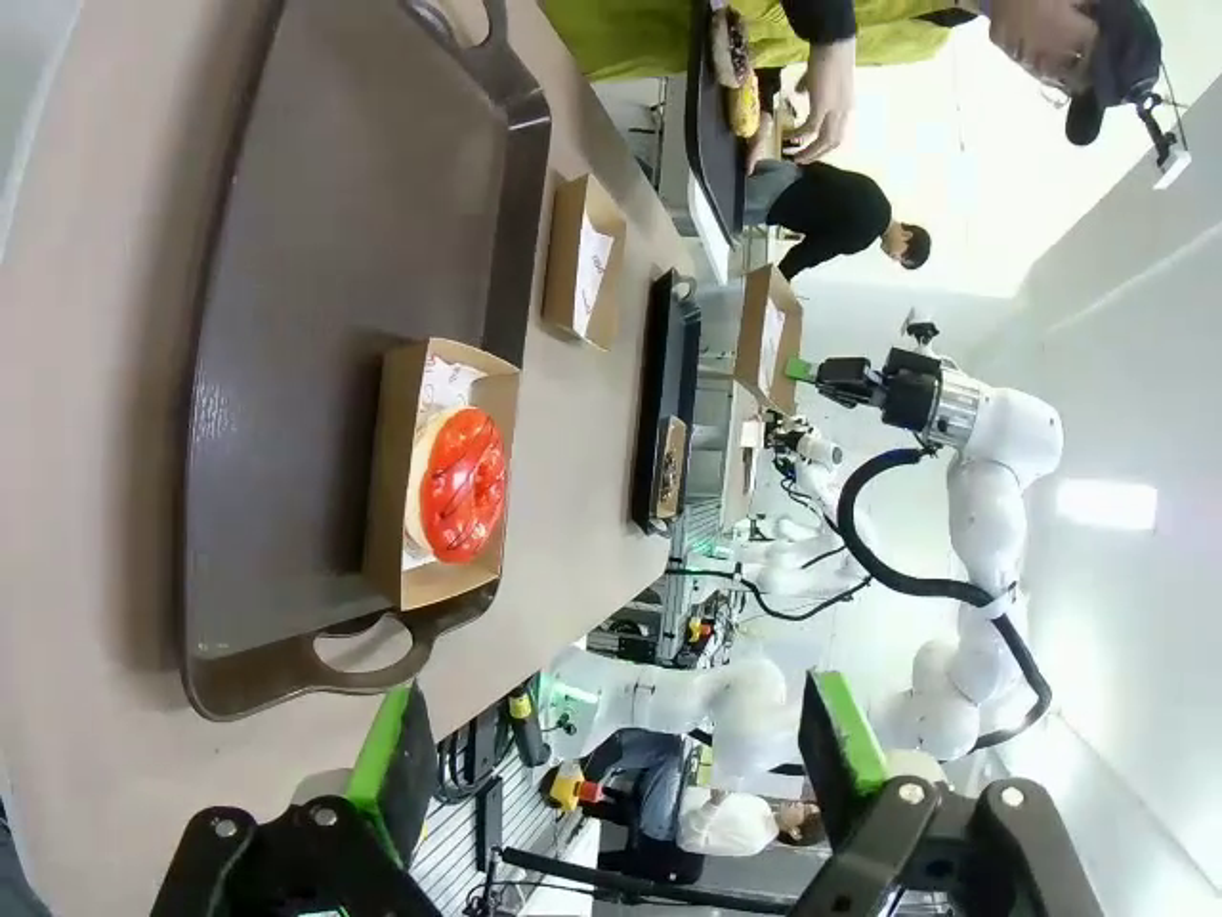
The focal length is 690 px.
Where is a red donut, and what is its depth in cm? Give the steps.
Position in the image: (455, 486)
Edge pixels: (449, 563), (465, 407)
Span in pixels = sqrt((465 - 449)^2 + (563 - 407)^2) = 157 px
True span: about 9.3 cm
Distance from the camera = focal length * true span / span in pixels = 690 * 9.3 / 157 = 40.9 cm
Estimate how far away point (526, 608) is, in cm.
61.3
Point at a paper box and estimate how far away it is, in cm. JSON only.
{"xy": [579, 228], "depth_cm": 57.4}
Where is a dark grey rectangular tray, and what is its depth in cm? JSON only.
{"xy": [379, 205], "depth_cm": 34.0}
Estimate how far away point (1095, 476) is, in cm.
276.0
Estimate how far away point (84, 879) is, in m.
0.18
